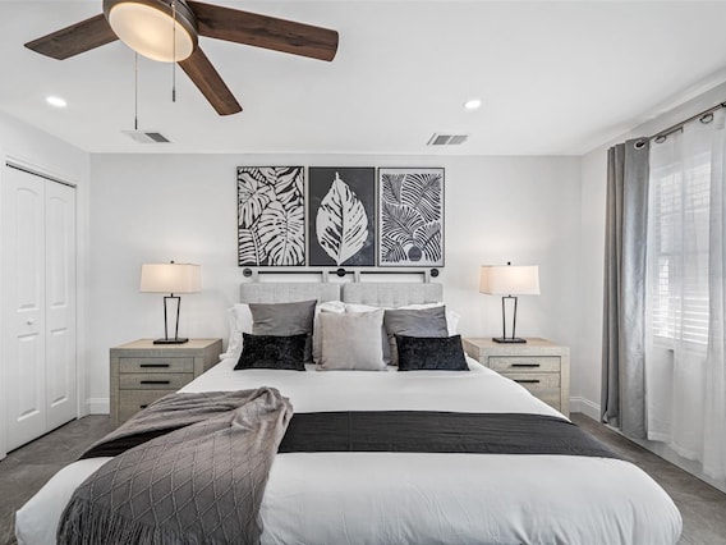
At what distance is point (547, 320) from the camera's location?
397 cm

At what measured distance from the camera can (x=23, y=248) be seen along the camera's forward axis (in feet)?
9.80

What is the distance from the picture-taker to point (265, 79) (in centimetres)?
235

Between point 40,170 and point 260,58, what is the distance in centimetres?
236

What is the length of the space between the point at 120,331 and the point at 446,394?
320 cm

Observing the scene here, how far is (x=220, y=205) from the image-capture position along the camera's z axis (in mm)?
3751

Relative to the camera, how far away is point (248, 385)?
7.67 feet

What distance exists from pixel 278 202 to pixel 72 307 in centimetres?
214

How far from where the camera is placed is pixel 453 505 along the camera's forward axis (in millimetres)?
1291

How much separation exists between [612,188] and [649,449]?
205cm

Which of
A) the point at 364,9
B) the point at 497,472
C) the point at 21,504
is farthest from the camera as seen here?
the point at 21,504

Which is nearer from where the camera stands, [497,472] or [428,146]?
[497,472]

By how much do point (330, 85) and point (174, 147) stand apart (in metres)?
1.93

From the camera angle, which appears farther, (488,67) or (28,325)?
(28,325)

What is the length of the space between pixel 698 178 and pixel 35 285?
4.94 meters

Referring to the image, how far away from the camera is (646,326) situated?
304cm

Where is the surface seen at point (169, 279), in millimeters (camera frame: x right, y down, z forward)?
(-1660, 60, 3276)

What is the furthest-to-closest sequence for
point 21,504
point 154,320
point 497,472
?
point 154,320, point 21,504, point 497,472

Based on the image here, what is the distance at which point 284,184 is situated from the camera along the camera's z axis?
3.75 metres

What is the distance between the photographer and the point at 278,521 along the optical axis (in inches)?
48.5

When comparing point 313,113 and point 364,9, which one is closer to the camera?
point 364,9

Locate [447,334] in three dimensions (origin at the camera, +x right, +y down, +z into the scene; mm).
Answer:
(662, 486, 3105)

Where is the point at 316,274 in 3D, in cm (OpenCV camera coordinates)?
(-46, 2, 380)
